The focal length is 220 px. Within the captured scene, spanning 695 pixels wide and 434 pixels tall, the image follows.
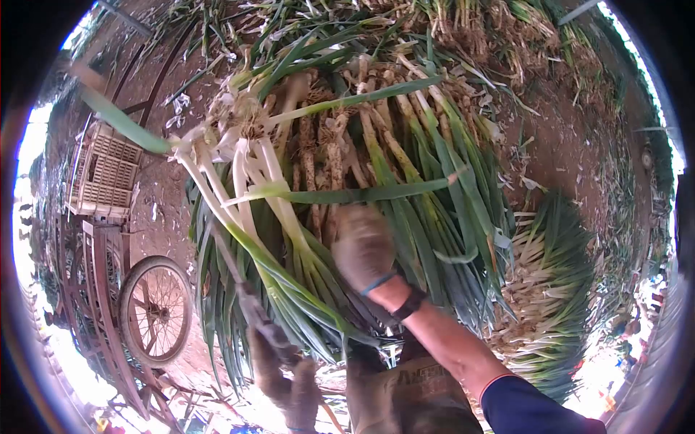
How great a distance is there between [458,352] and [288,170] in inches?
20.49

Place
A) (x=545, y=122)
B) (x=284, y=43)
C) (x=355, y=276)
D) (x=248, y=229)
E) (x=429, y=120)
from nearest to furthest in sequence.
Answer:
(x=355, y=276), (x=248, y=229), (x=429, y=120), (x=284, y=43), (x=545, y=122)

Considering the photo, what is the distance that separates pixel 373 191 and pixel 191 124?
1429 mm

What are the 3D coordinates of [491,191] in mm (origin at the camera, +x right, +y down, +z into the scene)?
(483, -115, 666)

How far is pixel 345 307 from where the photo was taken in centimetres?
57.9

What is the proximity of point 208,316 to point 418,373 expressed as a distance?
0.598 metres

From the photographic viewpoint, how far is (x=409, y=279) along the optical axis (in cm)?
61.4

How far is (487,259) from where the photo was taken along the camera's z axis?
0.489 meters

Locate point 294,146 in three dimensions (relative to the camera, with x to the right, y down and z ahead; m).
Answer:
(-0.159, -0.208, 0.557)

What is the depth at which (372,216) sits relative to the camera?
431mm

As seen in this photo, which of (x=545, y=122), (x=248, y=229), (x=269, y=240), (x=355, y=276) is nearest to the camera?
(x=355, y=276)

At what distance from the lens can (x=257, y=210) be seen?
446 mm

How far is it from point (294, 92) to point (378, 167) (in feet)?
0.978

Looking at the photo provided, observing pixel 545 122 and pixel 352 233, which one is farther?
pixel 545 122

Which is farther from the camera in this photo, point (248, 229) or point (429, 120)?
point (429, 120)

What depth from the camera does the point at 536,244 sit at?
111.8 centimetres

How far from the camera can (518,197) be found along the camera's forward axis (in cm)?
123.2

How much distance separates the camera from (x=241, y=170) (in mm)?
380

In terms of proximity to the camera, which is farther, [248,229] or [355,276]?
[248,229]

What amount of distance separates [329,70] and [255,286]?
0.682m

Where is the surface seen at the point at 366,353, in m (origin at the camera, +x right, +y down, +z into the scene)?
(0.047, 0.486, 0.732)

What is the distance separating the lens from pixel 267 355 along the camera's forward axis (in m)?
0.227

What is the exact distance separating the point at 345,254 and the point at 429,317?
0.593ft
